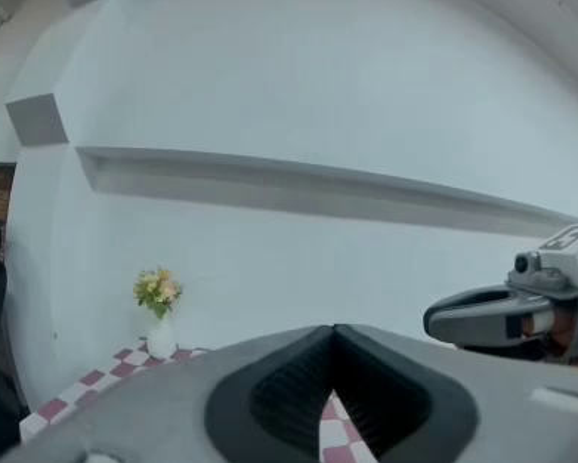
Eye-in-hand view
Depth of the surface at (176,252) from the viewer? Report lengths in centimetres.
about 87.2 cm
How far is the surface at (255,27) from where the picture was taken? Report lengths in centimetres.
about 74.3 cm
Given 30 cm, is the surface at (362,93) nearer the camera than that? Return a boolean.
false
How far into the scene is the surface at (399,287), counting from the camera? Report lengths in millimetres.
about 871 mm
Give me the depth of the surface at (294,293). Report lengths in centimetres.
about 86.9 cm
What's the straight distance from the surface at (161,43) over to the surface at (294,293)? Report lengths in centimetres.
about 118.9 cm
